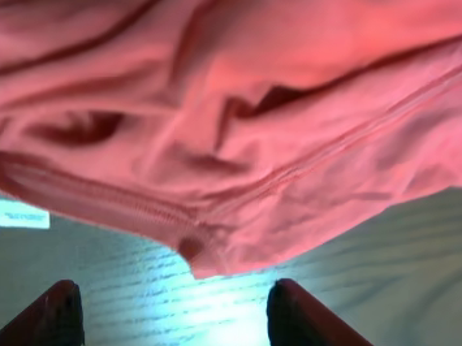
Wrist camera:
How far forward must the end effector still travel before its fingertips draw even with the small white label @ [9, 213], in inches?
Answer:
4.6 in
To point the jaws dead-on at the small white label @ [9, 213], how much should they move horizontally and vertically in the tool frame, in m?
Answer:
Left: 0.088 m / down: 0.057 m
